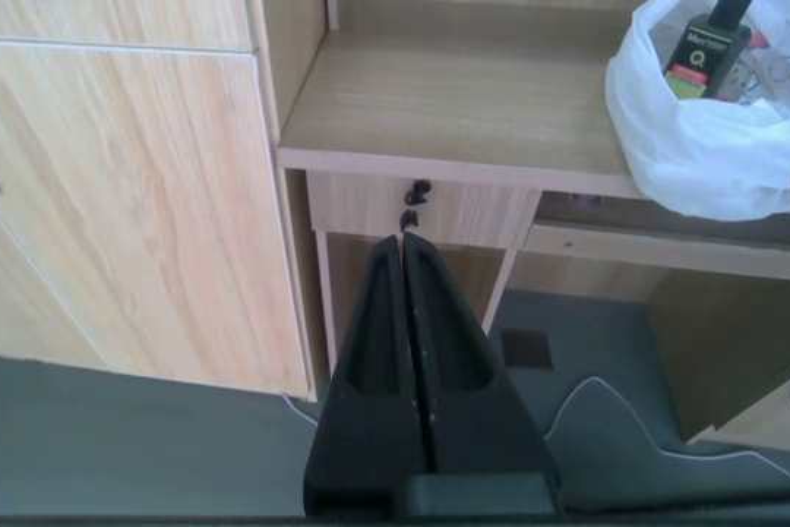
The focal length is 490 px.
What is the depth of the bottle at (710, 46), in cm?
51.5
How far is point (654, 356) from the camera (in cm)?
103.8
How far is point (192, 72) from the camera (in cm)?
45.8
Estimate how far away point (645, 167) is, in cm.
44.8
